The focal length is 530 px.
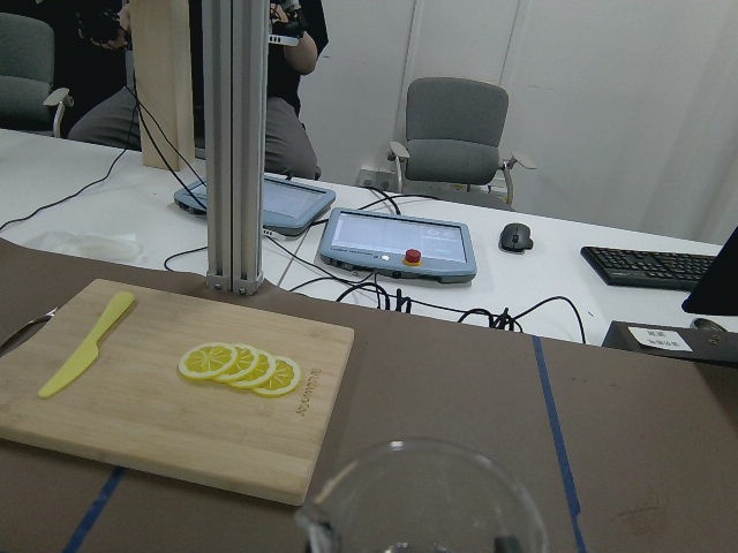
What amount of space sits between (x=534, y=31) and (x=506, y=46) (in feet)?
0.404

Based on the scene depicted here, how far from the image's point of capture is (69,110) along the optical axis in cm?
239.1

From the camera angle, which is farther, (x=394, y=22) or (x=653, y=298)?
(x=394, y=22)

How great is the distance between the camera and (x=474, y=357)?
650 mm

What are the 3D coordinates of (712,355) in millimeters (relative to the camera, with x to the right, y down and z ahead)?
(501, 119, 780)

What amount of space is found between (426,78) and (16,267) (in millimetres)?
1825

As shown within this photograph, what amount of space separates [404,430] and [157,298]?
0.333 meters

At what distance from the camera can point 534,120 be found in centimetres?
242.4

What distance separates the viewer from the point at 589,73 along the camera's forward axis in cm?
230.3

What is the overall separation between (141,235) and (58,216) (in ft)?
0.596

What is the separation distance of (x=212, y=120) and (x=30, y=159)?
93.4 centimetres

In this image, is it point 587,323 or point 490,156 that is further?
point 490,156

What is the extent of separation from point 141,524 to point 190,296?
295 mm

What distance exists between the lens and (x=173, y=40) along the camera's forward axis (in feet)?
3.857

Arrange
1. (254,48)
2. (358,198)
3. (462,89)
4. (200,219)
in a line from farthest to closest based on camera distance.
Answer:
(462,89)
(358,198)
(200,219)
(254,48)

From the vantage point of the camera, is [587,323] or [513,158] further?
[513,158]

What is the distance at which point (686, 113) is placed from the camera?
7.676 feet

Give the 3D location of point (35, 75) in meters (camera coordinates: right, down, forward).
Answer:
(-1.439, -0.856, 2.278)

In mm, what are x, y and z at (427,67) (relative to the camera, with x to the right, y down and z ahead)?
(250, -916, 2353)

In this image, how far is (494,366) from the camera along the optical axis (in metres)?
0.639

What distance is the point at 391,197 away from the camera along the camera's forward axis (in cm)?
130.2

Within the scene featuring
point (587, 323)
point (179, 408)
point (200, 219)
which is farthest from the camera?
point (200, 219)

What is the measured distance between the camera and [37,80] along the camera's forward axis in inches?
90.12
